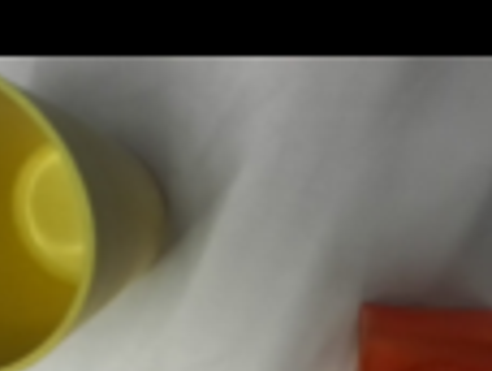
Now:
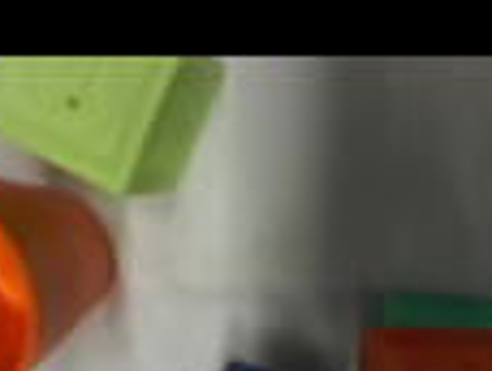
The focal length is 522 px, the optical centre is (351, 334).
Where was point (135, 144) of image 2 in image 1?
out of view
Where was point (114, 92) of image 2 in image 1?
out of view
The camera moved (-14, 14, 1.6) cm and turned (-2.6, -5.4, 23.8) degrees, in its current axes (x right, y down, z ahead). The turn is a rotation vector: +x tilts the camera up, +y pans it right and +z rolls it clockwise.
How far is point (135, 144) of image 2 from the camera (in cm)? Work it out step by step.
In image 1: out of view, so can't triangulate
Depth ~ 16.7 cm
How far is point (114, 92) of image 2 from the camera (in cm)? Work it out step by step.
In image 1: out of view, so can't triangulate
Depth ~ 16.3 cm
